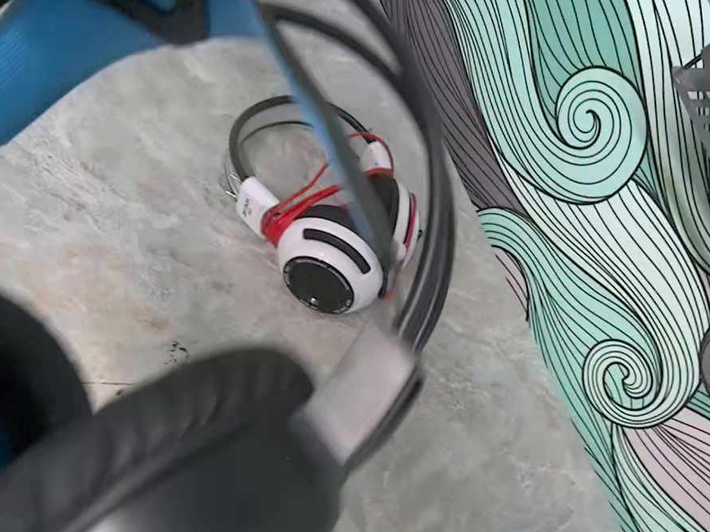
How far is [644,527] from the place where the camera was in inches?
25.14

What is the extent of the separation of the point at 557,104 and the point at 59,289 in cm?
53.7

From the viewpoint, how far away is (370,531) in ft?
1.596

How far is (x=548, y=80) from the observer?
0.643 meters

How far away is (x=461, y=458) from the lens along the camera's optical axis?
1.852 ft

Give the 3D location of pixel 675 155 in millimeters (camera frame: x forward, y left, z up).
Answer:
(540, -348, 113)

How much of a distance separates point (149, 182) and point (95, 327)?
0.132 metres

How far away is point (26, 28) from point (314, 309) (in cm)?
37.2

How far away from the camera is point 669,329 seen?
1.884ft

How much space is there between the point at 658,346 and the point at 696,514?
0.203m

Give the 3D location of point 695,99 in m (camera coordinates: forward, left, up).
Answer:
(0.389, -0.267, 0.123)

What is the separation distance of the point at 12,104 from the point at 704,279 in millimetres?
596

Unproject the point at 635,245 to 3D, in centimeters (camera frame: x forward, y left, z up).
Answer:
(59.2, -33.3, 2.3)

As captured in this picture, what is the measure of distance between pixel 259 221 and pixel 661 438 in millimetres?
523

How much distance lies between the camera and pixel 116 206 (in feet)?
1.629

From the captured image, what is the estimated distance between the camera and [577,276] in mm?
657

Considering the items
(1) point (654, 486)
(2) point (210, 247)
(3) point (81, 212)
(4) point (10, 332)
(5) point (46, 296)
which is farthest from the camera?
(1) point (654, 486)

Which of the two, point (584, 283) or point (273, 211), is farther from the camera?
point (584, 283)

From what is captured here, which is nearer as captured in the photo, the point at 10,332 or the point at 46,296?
the point at 10,332

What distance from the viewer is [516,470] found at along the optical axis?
0.595 m

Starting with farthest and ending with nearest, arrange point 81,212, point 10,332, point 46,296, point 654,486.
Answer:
1. point 654,486
2. point 81,212
3. point 46,296
4. point 10,332

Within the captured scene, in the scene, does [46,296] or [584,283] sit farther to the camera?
[584,283]

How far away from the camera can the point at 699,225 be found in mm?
531
